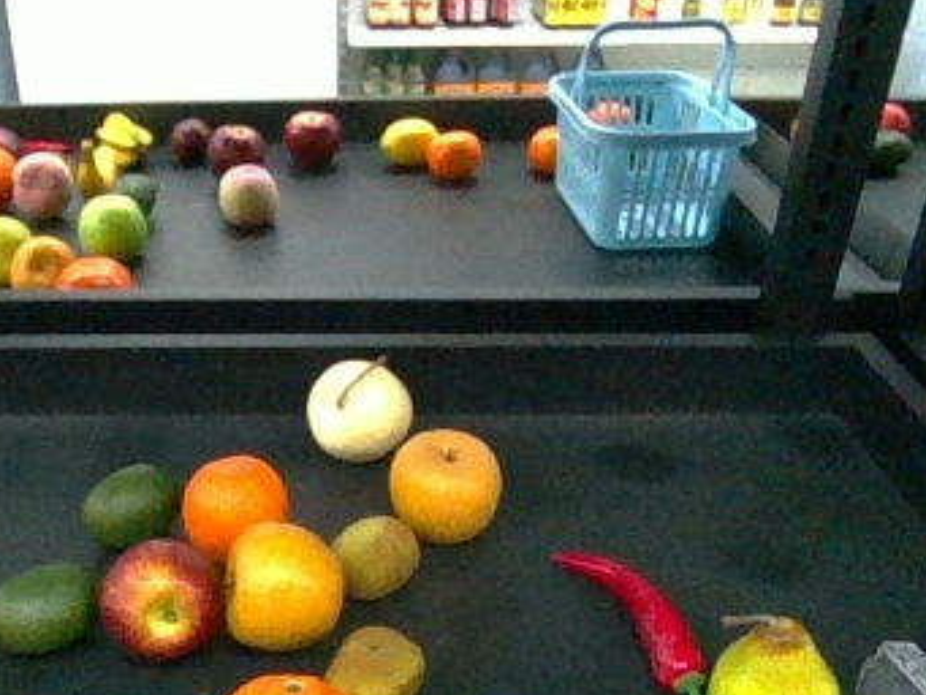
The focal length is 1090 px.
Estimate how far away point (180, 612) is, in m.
0.717
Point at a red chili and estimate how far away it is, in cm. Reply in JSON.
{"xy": [663, 631], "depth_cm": 72.3}
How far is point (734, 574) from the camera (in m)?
0.810
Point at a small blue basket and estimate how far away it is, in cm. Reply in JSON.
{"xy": [639, 180], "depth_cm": 134.6}
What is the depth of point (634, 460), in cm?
94.8
